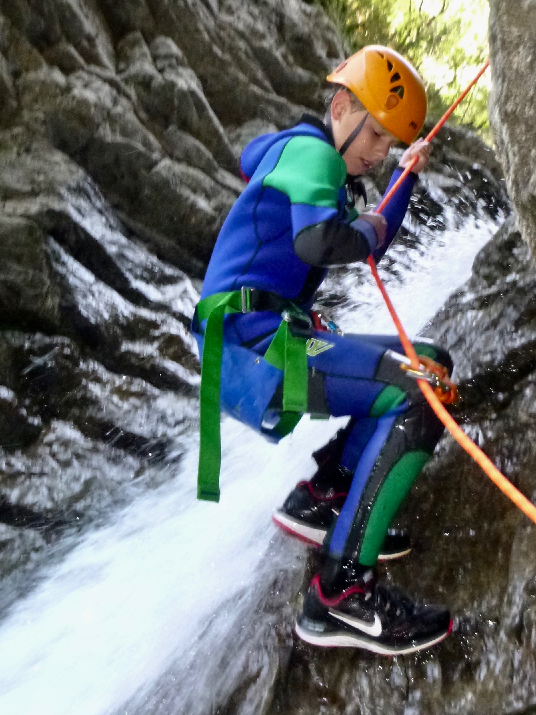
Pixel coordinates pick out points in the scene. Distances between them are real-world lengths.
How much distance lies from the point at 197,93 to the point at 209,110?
0.26 m

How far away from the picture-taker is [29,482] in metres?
5.75

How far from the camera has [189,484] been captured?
592cm

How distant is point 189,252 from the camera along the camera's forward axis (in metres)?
8.34

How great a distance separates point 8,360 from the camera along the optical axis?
244 inches

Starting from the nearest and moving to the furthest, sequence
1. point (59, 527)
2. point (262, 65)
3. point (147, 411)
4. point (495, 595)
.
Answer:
point (495, 595) → point (59, 527) → point (147, 411) → point (262, 65)

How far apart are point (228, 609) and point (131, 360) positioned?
3.23m

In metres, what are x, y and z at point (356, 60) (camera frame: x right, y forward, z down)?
(0.41, 3.42, -1.38)

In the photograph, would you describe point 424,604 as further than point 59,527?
No

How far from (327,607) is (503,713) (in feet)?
2.51

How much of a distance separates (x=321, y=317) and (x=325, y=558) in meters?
1.18

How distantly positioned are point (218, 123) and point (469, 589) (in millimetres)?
7815

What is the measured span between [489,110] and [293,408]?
1.39 m

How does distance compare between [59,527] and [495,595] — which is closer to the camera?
[495,595]

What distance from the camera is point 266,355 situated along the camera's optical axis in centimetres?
319

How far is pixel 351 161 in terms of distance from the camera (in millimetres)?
3454

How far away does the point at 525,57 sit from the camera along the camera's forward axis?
2.28 m

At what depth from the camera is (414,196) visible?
40.3 feet

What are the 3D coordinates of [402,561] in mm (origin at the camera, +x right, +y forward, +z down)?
(643, 3732, 948)

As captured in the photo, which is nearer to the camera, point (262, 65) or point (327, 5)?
point (262, 65)

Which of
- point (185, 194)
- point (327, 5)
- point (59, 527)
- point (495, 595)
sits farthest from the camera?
point (327, 5)

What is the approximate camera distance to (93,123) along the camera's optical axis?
26.3ft

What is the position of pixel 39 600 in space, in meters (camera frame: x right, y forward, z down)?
(-1.35, 4.98, 1.43)
